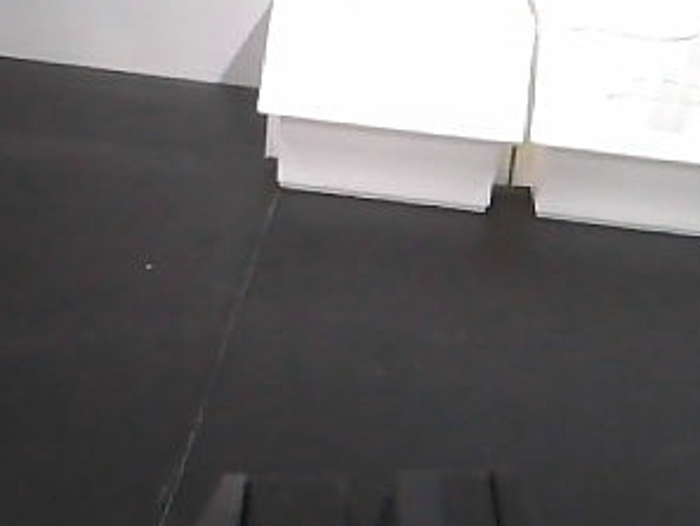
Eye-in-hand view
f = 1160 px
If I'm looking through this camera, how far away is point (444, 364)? Close to 20.6 inches.
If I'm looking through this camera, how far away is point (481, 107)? Close to 26.1 inches.
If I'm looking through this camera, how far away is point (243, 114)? Close to 32.4 inches.
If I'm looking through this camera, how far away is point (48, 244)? Close to 23.5 inches.
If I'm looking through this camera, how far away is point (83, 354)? Close to 19.7 inches.
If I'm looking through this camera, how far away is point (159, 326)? Close to 20.8 inches.
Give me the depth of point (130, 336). It's roughly 20.4 inches from the lens.
